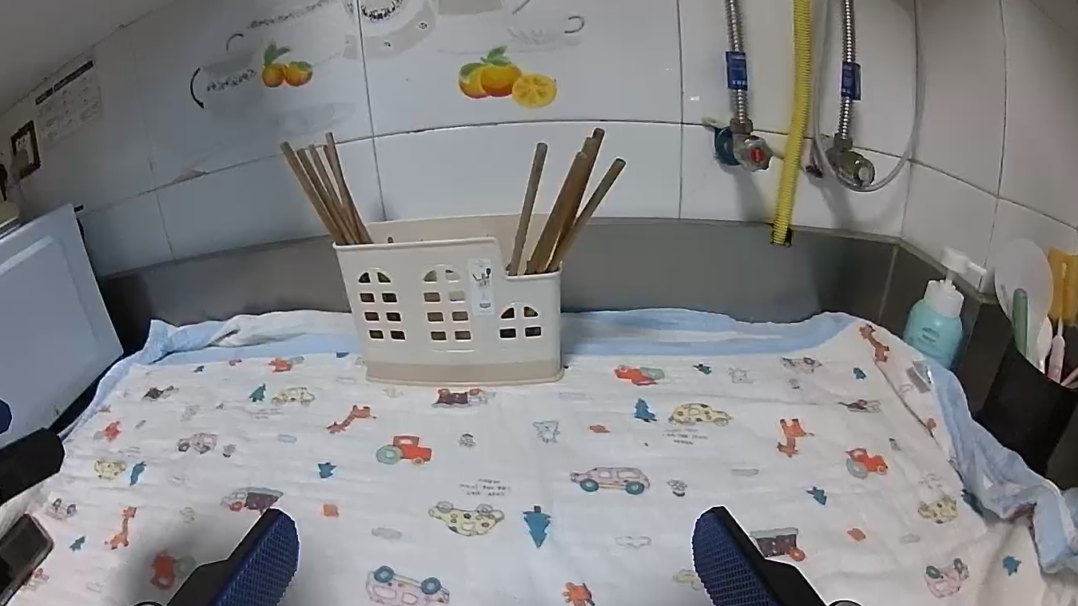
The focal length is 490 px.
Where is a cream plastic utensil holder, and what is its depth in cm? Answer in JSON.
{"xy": [437, 305], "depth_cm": 41.8}
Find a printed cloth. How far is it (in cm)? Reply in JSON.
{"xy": [495, 605], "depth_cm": 26.7}
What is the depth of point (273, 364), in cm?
52.2
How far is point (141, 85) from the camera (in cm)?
43.4
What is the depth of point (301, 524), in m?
0.328
